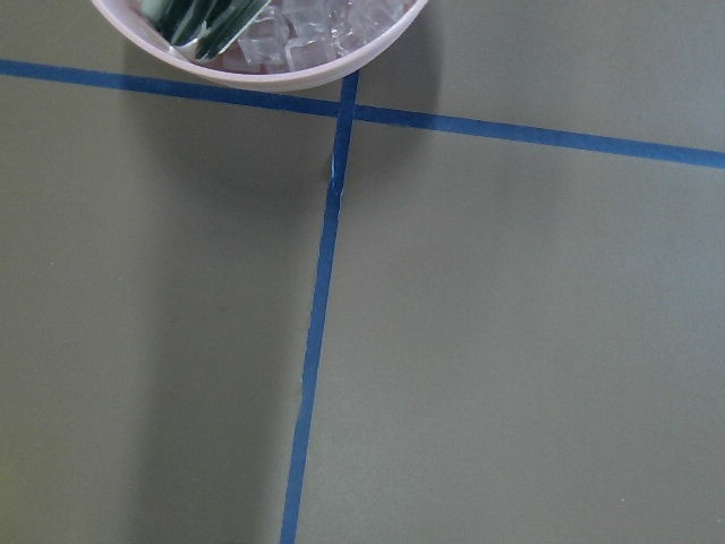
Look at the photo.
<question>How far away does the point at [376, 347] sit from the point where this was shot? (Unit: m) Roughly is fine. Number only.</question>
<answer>0.35</answer>
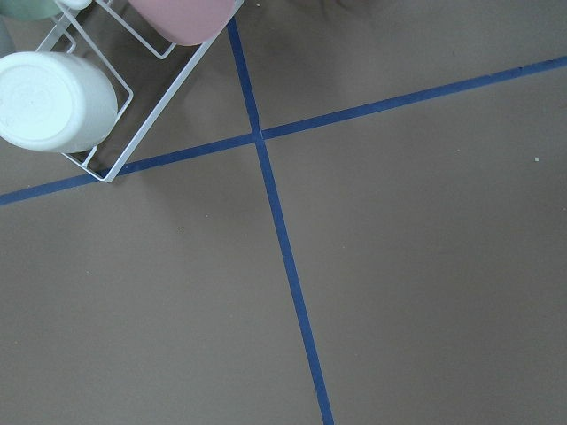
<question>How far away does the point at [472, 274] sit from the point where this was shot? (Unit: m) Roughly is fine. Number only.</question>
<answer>0.40</answer>
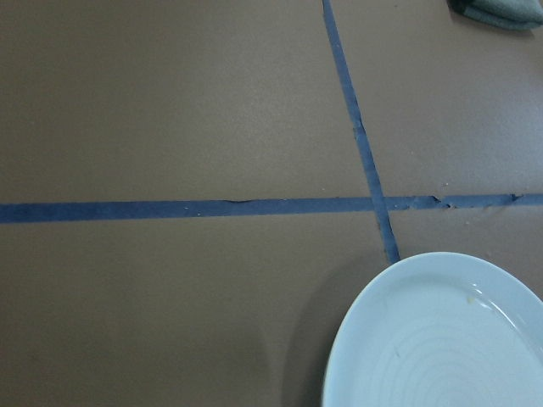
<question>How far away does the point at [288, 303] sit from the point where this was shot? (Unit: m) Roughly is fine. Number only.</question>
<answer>0.23</answer>
